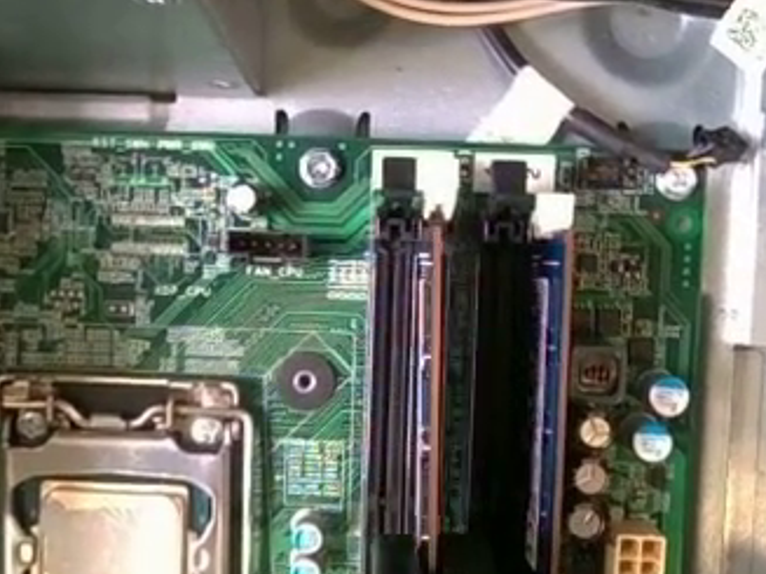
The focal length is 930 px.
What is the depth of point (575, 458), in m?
0.180
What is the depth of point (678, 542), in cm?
19.5
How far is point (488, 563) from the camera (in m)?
0.152
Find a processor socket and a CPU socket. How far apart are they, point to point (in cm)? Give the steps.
Processor socket: pixel (113, 537), depth ≈ 18.8 cm
CPU socket: pixel (130, 472), depth ≈ 18.8 cm
Difference in the image plane ≈ 1.4 cm
Depth difference = 18.8 - 18.8 = 0.0 cm
Distance = √(difference in the image plane² + depth difference²) = √(1.4² + 0.0²) = 1.4 cm
